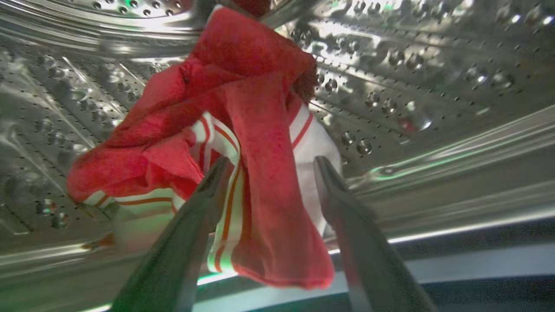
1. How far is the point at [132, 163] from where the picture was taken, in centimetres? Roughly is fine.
Around 15 centimetres.
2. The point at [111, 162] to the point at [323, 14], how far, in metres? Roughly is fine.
Roughly 0.30 metres.
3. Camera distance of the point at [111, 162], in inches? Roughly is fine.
I'd say 6 inches.
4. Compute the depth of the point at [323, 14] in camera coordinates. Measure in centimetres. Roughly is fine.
It's about 29 centimetres away.
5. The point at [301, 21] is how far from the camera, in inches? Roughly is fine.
Depth: 12 inches.
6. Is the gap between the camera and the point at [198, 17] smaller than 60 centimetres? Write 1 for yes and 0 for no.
1
